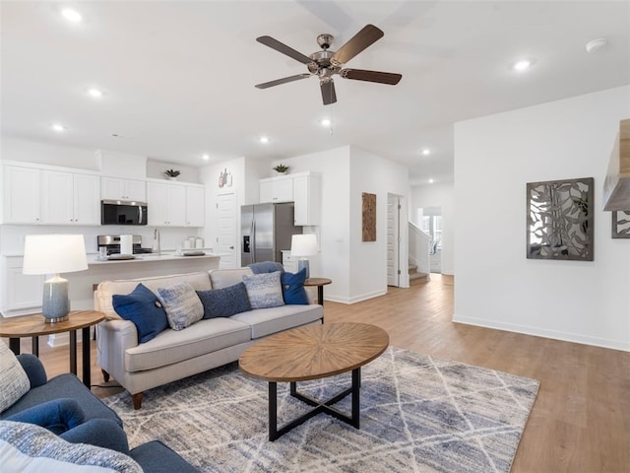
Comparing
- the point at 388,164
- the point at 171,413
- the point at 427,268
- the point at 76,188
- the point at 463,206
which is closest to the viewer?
the point at 171,413

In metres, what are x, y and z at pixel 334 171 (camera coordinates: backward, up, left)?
(-5.89, 1.17, -0.35)

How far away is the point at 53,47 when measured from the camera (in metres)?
2.70

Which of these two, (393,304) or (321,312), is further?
(393,304)

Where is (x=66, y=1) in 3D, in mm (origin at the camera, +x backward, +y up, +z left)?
(-2162, 1567, 1659)

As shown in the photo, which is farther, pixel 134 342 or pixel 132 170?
pixel 132 170

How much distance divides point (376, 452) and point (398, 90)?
3303 millimetres

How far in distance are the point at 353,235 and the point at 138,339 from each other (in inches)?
157

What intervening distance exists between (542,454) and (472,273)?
277 cm

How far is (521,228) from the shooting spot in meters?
4.02

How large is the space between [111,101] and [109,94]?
0.24 meters

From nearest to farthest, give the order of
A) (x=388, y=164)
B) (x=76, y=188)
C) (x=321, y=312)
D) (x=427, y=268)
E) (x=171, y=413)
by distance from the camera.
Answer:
(x=171, y=413)
(x=321, y=312)
(x=76, y=188)
(x=388, y=164)
(x=427, y=268)

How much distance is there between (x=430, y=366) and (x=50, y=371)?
3445mm

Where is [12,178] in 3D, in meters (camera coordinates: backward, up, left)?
(-5.01, 0.89, 4.68)

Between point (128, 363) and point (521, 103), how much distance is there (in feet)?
15.6

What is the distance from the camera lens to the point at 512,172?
407 cm

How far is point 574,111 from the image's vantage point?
3662mm

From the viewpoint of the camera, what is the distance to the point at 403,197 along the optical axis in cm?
741

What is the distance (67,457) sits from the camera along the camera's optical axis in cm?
67

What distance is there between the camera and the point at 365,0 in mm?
2174

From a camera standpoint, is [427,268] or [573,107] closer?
[573,107]

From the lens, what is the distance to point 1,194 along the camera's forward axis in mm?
4945

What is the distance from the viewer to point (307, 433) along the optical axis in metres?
2.02
